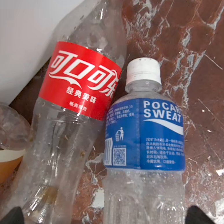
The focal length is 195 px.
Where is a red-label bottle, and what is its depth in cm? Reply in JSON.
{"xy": [78, 78], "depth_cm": 14.6}
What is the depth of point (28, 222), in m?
0.149
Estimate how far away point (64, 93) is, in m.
0.146
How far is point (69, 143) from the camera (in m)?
0.150
